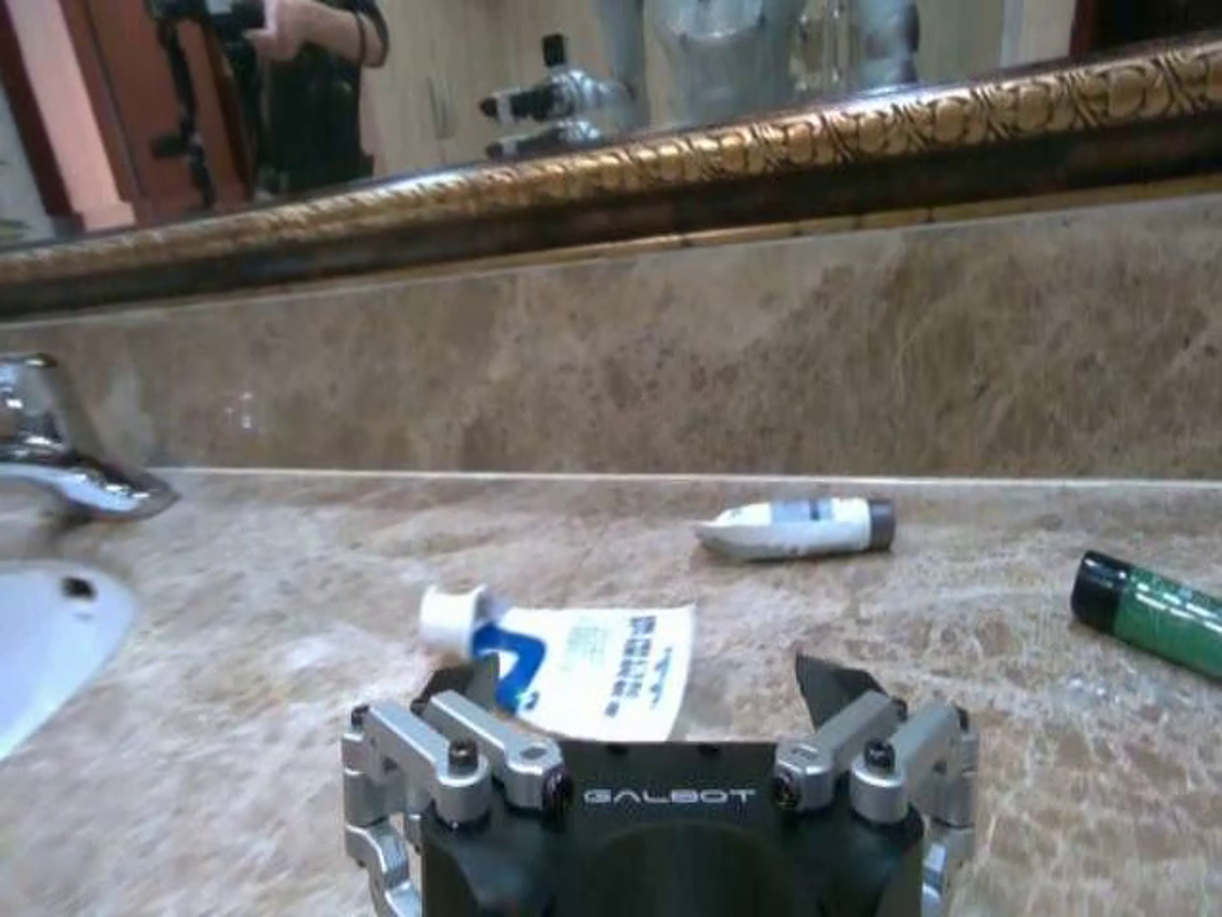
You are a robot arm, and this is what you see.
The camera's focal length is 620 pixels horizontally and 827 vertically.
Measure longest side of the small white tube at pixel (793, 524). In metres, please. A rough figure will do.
0.11 m
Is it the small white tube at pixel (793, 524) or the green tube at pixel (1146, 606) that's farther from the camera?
the small white tube
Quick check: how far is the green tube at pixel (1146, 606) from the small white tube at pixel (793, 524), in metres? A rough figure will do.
0.15 m
